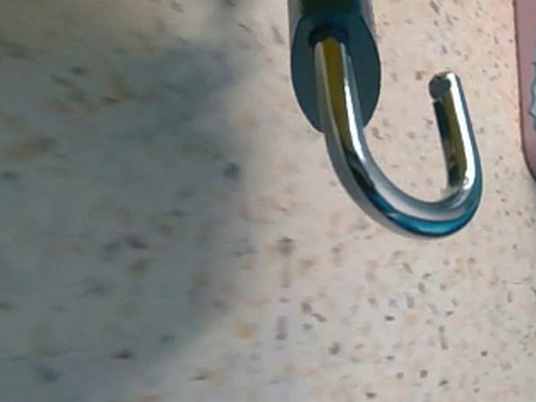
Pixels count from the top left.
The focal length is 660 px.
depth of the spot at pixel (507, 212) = 20 cm
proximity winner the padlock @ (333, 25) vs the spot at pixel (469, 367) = the padlock @ (333, 25)
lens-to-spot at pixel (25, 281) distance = 8 cm
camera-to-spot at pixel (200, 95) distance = 11 cm
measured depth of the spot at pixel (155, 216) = 10 cm
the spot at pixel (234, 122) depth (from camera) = 11 cm
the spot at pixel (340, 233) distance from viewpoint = 13 cm
